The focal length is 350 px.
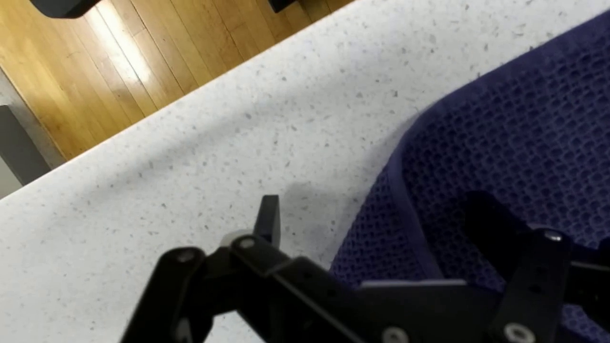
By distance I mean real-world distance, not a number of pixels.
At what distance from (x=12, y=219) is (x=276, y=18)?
0.923 metres

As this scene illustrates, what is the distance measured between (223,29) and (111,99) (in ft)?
1.625

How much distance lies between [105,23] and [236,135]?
4.038ft

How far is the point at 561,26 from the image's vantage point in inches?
5.31

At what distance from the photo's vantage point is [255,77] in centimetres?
16.6

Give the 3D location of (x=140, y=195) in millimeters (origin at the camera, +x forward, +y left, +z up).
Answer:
(205, 99, -17)

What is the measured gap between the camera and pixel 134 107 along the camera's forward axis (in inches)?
47.90

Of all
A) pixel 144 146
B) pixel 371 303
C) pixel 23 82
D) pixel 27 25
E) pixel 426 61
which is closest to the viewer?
pixel 371 303

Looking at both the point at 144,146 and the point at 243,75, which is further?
the point at 144,146

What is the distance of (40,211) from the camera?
227 millimetres

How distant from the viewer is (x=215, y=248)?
0.208 meters

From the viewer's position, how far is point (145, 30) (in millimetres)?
1118

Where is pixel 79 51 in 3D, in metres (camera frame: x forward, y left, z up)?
(1.189, 0.782, 0.398)

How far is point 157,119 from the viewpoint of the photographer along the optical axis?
18.6cm

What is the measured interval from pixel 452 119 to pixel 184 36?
112.3 cm

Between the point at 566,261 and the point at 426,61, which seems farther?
the point at 426,61

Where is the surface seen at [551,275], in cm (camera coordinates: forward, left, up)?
(9.0, -6.3, -2.8)

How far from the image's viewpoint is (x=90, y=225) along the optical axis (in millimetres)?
222

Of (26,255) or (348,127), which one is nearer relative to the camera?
(348,127)

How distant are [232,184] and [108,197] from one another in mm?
83

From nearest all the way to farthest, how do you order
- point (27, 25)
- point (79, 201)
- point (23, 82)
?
point (79, 201) < point (27, 25) < point (23, 82)

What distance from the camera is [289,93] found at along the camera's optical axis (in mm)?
166

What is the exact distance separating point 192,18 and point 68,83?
21.56 inches
